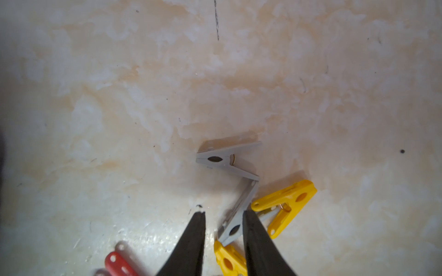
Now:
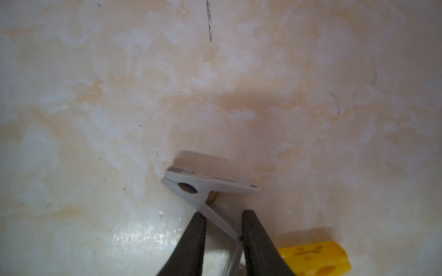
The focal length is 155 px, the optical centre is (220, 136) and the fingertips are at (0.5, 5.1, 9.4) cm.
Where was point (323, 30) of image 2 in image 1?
[293, 36]
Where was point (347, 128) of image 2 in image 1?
[310, 101]
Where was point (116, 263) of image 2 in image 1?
[146, 204]
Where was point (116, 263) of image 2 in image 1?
[147, 204]
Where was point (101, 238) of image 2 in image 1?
[135, 185]
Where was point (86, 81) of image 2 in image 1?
[126, 65]
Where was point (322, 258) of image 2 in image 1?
[298, 190]
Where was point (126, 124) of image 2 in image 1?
[156, 98]
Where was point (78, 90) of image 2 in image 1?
[119, 72]
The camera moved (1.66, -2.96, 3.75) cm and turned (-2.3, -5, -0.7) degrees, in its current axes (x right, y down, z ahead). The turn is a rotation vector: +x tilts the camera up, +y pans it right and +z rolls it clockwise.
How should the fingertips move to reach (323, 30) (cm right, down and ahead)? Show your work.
Same point in image 1: (293, 36)
Lens distortion: small
With the camera's turn undone = (293, 36) rotated by (2.3, 5, 0.7) degrees = (314, 23)
Parallax in x = 314 - 323 = -9 px, too small to triangulate
Depth by eye ≈ 9.5 cm
Right of the camera ≈ 6.3 cm
Down from the camera ≈ -6.1 cm
From the fingertips = (right, down, depth) - fingertips = (6.3, -6.1, 9.5) - (0.5, 5.1, 9.4) = (5.8, -11.2, 0.1) cm
If I closed now, would that point be between the fingertips? no
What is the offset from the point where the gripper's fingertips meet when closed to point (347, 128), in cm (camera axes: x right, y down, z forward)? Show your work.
Same point in image 1: (310, 101)
Lens distortion: small, but non-square pixels can throw off triangulation
Depth by eye ≈ 9.7 cm
Right of the camera = (x - centre x) * depth / focal length = (347 - 220) * 9.7 / 155 = 7.9 cm
Down from the camera = (y - centre y) * depth / focal length = (128 - 136) * 9.7 / 155 = -0.5 cm
From the fingertips = (right, down, depth) - fingertips = (7.9, -0.5, 9.7) - (0.5, 5.1, 9.4) = (7.4, -5.6, 0.3) cm
If I closed now, would that point be between the fingertips? no
